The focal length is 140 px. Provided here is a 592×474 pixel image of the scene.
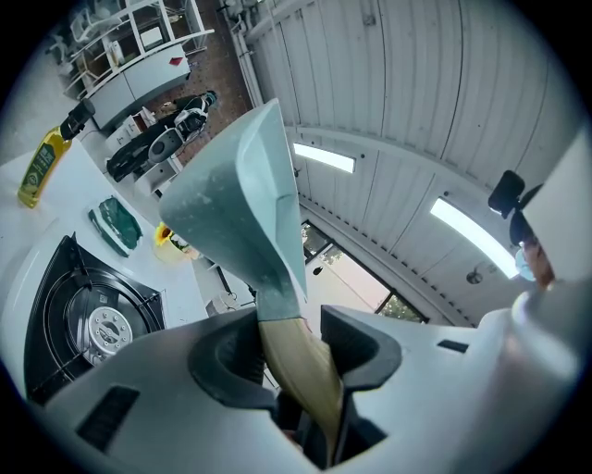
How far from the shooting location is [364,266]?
289.3 centimetres

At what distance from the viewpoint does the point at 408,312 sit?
2.179m

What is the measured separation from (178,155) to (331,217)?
3.520 m

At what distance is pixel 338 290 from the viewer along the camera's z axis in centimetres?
276.2

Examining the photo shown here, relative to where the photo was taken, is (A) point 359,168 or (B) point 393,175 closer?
(B) point 393,175

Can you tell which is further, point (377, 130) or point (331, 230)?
point (331, 230)

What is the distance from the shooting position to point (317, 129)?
1827 millimetres

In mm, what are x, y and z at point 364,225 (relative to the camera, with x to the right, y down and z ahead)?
(1419, -249, 2679)

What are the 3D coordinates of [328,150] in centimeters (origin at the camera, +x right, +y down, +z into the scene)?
(48.2, -125.8, 179.8)

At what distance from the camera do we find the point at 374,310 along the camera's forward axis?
93.70 inches

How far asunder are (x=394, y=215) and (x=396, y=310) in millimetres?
1912

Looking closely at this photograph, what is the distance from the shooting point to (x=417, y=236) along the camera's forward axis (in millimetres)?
1772

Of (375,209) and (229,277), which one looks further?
(229,277)

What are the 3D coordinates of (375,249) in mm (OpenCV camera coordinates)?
(1643, 246, 2653)

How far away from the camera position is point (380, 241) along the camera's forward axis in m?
2.549

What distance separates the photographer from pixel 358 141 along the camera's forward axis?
1485mm

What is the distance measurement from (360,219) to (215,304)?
9.281 ft

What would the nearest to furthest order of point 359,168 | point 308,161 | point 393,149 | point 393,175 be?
point 393,149 < point 393,175 < point 359,168 < point 308,161

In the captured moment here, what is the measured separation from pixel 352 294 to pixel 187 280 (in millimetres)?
2887

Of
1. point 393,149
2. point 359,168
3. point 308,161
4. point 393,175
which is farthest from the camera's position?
point 308,161

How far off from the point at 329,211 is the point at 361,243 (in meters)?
1.106

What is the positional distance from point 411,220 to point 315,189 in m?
2.164

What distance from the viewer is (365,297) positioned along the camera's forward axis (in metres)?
2.556
